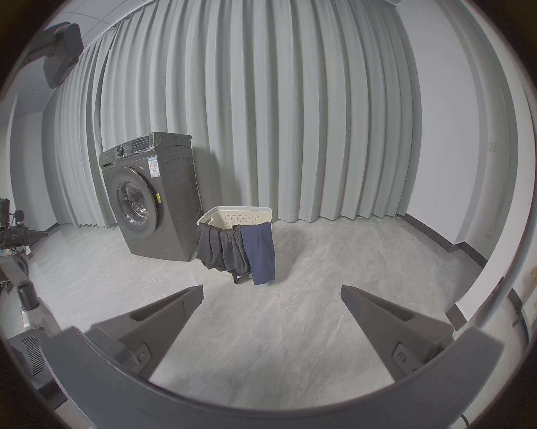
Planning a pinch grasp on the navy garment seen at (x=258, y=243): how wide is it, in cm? 12.8
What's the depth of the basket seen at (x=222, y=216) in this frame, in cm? 91.4
